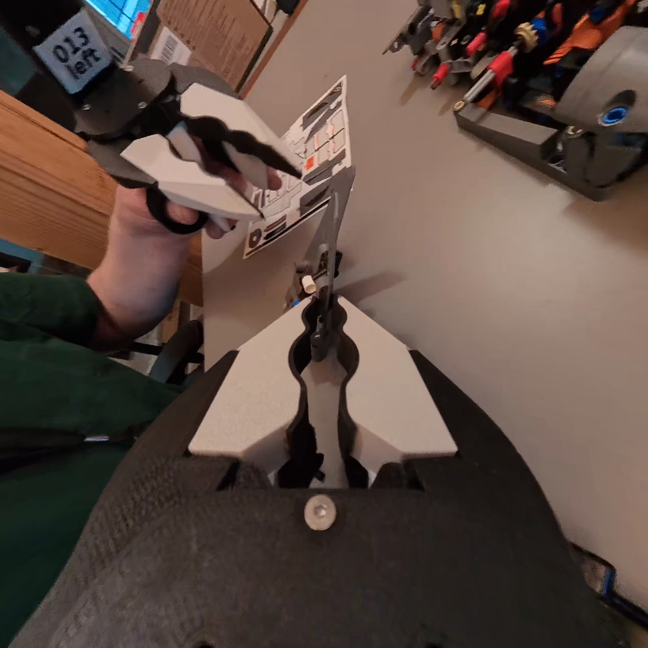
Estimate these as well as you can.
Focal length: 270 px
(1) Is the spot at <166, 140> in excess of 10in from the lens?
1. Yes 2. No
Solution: 2
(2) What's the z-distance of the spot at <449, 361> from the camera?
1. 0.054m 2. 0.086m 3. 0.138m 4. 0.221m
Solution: 3
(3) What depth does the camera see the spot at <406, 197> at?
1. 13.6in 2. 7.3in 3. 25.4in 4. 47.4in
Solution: 2
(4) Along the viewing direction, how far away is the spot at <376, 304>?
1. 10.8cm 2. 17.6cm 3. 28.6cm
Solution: 2
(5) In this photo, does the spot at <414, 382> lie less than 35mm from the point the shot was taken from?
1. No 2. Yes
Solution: 1
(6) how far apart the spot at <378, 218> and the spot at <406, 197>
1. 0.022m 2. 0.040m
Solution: 1
